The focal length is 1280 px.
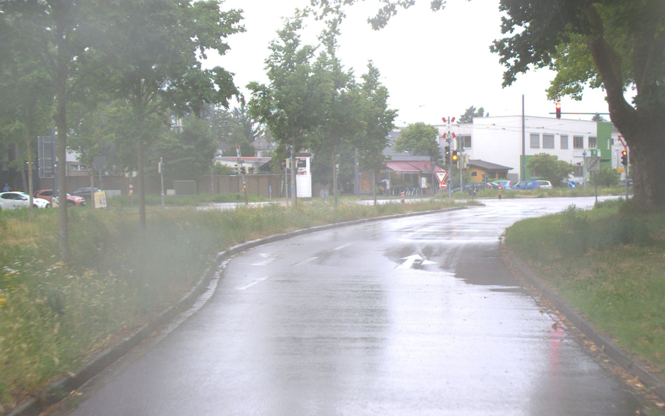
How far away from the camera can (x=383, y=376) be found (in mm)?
10194

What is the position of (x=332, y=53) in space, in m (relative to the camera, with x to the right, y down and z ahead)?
(-0.01, -5.92, 49.39)

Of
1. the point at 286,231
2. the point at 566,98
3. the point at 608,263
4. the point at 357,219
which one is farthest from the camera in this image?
the point at 566,98

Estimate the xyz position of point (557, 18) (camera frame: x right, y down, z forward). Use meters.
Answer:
(4.36, -3.65, 24.84)

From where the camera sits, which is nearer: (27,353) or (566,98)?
(27,353)

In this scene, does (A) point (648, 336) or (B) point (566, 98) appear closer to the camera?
(A) point (648, 336)

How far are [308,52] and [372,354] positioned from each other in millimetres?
32425

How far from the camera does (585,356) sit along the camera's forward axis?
11.5 metres

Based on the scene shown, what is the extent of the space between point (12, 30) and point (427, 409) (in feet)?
33.0

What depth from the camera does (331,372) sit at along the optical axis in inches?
400

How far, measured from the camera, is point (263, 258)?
25613 mm

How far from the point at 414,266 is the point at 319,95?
2016 centimetres

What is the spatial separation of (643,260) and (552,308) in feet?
15.5

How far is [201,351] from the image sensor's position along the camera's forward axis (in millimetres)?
11345

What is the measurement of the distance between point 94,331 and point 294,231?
2515cm

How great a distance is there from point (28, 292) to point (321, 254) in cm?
1561

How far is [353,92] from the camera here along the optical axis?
48558mm

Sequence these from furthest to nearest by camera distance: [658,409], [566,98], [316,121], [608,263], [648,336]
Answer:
[566,98] > [316,121] > [608,263] > [648,336] > [658,409]

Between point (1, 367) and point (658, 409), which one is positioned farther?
point (658, 409)

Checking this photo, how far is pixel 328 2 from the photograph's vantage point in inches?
1140

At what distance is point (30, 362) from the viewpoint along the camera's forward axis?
334 inches

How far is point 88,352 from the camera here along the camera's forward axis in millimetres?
9599

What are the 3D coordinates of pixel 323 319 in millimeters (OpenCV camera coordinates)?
(-104, 1236, 14251)
